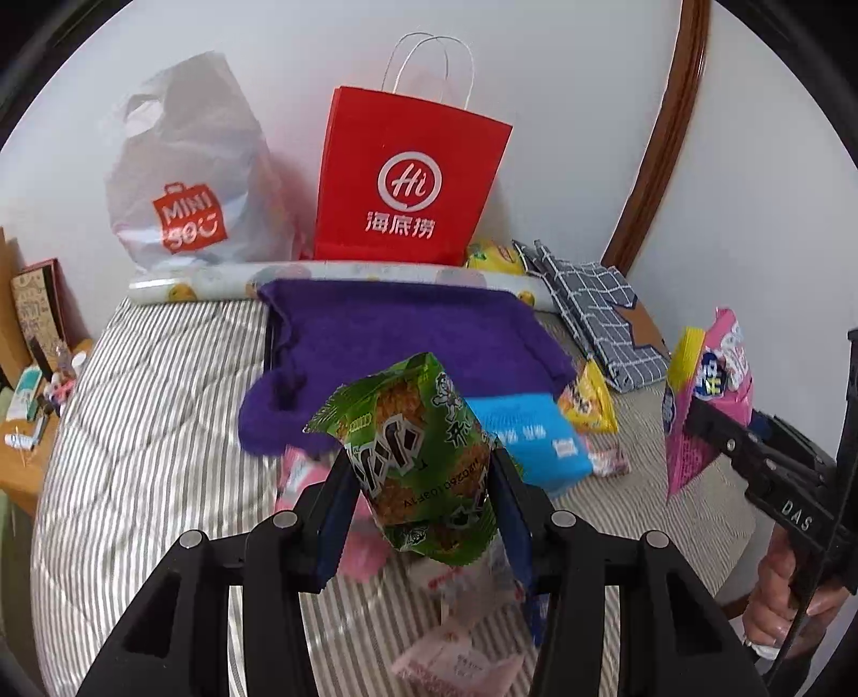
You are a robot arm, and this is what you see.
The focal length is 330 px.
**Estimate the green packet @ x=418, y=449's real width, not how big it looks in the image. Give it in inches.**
1.7 in

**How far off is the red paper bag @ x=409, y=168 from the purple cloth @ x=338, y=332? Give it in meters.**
0.229 m

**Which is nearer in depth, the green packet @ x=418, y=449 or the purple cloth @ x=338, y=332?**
The green packet

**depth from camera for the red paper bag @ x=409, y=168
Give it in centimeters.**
36.1 cm

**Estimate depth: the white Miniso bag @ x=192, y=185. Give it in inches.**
9.9 in

